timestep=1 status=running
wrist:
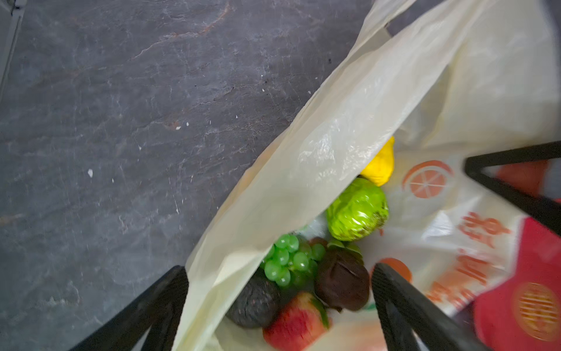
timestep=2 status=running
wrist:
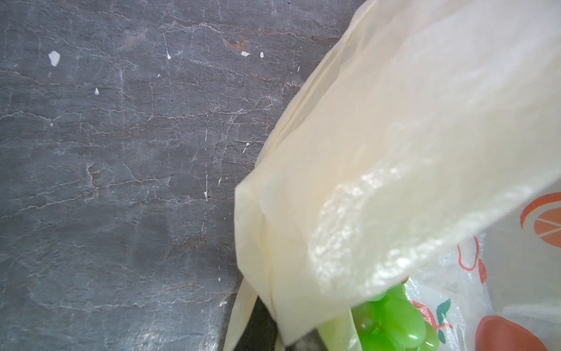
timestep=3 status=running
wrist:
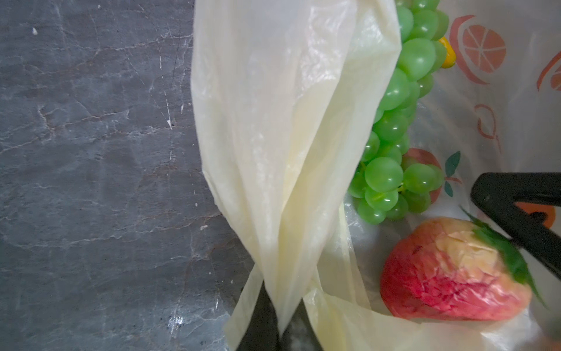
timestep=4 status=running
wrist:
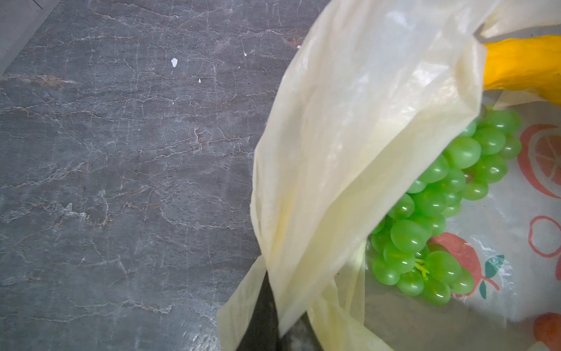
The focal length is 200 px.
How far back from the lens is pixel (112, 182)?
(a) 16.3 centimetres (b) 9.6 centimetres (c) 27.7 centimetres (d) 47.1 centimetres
a

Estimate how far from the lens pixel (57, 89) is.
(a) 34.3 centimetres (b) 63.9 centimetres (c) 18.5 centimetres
c

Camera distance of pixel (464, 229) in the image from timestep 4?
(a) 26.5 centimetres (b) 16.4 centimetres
b

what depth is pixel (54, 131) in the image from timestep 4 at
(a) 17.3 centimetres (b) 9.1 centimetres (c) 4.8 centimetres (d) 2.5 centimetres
a

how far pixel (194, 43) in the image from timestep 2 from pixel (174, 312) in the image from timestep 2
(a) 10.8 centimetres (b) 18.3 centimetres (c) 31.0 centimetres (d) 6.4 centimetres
b

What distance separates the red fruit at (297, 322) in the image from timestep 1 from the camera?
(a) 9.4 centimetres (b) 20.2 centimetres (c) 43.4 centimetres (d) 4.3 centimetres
b

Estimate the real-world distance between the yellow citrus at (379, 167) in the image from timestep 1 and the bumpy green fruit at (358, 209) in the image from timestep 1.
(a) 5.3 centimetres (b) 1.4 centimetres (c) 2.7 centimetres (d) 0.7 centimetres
a

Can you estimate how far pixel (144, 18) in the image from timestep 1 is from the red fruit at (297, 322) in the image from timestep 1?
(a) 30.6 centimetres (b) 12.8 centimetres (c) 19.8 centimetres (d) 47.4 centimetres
d

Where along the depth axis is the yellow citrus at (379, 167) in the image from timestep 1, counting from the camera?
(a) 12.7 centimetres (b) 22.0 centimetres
b

